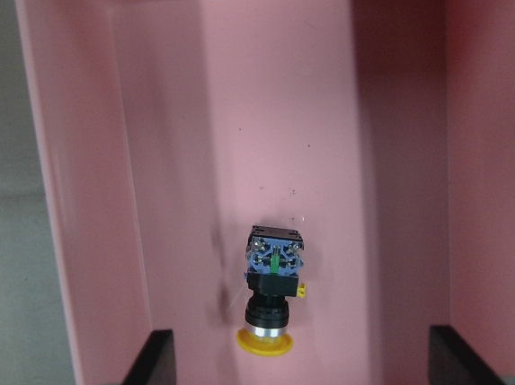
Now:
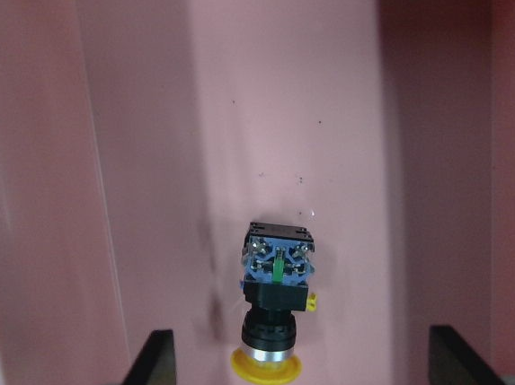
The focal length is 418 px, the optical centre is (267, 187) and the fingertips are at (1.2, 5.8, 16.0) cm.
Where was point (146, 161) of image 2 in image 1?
[170, 176]
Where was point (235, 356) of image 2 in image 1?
[239, 334]
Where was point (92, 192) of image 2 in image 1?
[126, 201]
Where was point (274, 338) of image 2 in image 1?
[271, 318]
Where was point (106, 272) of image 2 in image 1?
[136, 266]
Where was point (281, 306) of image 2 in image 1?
[277, 293]
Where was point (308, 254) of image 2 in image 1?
[299, 251]
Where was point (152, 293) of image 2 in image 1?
[172, 283]
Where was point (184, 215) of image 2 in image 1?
[199, 220]
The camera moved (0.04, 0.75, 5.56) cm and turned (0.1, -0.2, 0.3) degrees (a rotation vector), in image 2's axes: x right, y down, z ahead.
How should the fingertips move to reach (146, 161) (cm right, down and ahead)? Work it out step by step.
In image 1: (170, 176)
Lens distortion: small
Corrected for the turn = (170, 176) rotated by (-0.1, 0.2, -0.3) degrees = (171, 177)
Parallax in x = 171 − 146 = 25 px
Pixels from centre = 171 − 267 = -96 px
Depth = (focal length × move right − pixels from centre × move ahead) / parallax = (418 × 0.04 − (-96) × 5.56) / 25 = (16.72 − (-533.76)) / 25 = 550.48 / 25 = 22.0 cm
Right of the camera = (x − centre x) × depth / focal length = (146 − 267) × 22.0 / 418 = -6.4 cm
Down from the camera = (y − centre y) × depth / focal length = (161 − 187) × 22.0 / 418 = -1.4 cm
From the fingertips = (right, down, depth) − fingertips = (-6.4, -1.4, 22.0) − (1.2, 5.8, 16.0) = (-7.6, -7.2, 6.0) cm
Between the fingers? no
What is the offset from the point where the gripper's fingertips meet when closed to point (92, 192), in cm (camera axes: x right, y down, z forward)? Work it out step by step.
In image 1: (126, 201)
Lens distortion: small
Corrected for the turn = (126, 201) rotated by (-0.1, 0.2, -0.3) degrees = (128, 202)
Parallax in x = 128 − 92 = 36 px
Pixels from centre = 128 − 267 = -139 px
Depth = (focal length × move right − pixels from centre × move ahead) / parallax = (418 × 0.04 − (-139) × 5.56) / 36 = (16.72 − (-772.84)) / 36 = 789.56 / 36 = 21.9 cm
Right of the camera = (x − centre x) × depth / focal length = (92 − 267) × 21.9 / 418 = -9.2 cm
Down from the camera = (y − centre y) × depth / focal length = (192 − 187) × 21.9 / 418 = 0.3 cm
From the fingertips = (right, down, depth) − fingertips = (-9.2, 0.3, 21.9) − (1.2, 5.8, 16.0) = (-10.4, -5.5, 5.9) cm
Between the fingers? no
